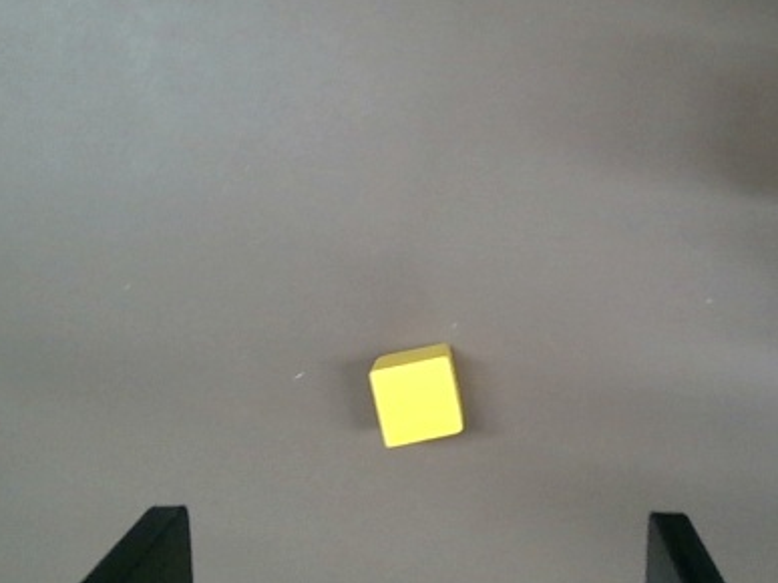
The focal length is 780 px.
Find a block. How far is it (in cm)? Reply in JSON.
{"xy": [421, 395], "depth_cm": 48.0}
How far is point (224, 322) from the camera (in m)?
0.524
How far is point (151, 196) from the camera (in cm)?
51.9
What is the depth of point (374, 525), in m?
0.534
